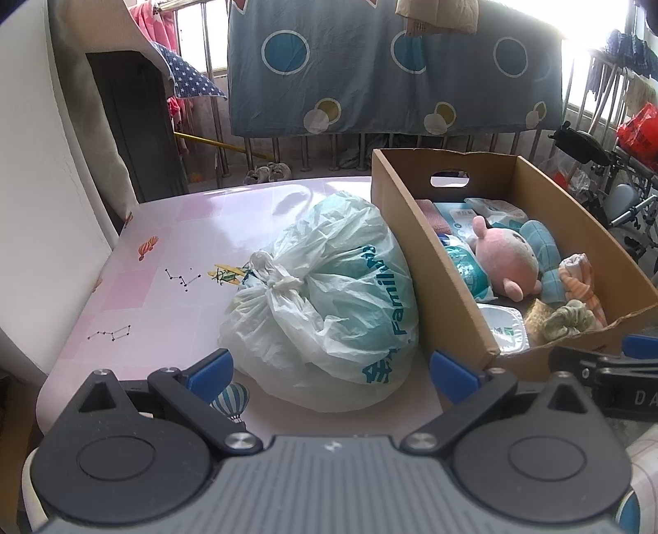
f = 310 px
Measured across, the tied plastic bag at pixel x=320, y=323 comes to 18 cm.
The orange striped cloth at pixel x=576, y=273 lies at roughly 29 cm from the camera.
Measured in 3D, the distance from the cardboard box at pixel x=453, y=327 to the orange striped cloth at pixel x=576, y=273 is 22 cm.
